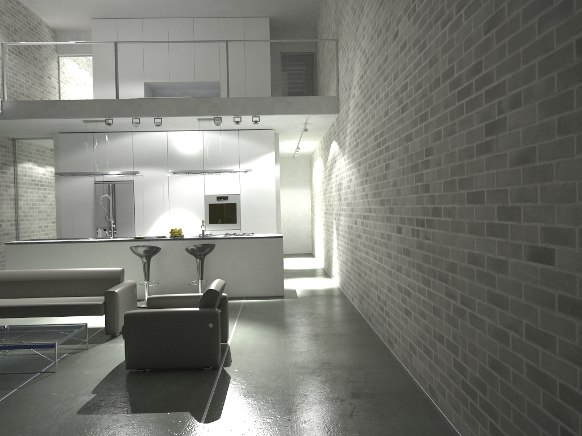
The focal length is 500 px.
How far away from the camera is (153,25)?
11.9m

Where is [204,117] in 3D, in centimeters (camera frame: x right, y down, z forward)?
(-148, -171, 860)

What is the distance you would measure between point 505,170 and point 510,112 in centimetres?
27

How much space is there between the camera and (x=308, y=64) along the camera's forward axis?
12928mm

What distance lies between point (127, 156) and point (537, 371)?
899 centimetres

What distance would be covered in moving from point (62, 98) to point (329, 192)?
24.4ft

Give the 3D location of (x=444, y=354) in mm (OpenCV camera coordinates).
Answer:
(1035, 920, 3392)

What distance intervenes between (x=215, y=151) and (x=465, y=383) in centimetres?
769

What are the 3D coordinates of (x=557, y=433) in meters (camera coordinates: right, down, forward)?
(1.08, 0.87, 2.04)

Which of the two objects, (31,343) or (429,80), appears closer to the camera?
(429,80)

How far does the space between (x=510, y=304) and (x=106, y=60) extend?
1168 centimetres

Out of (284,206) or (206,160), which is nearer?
(206,160)

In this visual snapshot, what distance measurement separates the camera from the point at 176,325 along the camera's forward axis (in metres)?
4.44

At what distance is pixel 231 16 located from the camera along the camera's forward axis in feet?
39.1

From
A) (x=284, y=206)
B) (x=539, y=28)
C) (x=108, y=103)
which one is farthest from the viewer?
(x=284, y=206)

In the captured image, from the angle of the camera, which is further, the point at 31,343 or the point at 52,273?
the point at 52,273

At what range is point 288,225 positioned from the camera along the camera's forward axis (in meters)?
15.7

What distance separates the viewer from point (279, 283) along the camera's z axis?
811cm

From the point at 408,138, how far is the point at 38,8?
34.4 ft

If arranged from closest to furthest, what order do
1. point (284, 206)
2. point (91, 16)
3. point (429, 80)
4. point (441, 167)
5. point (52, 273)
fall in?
1. point (441, 167)
2. point (429, 80)
3. point (52, 273)
4. point (91, 16)
5. point (284, 206)

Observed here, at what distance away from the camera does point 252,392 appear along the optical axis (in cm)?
392

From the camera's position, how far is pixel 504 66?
2426 mm

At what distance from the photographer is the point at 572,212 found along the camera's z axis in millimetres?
1900
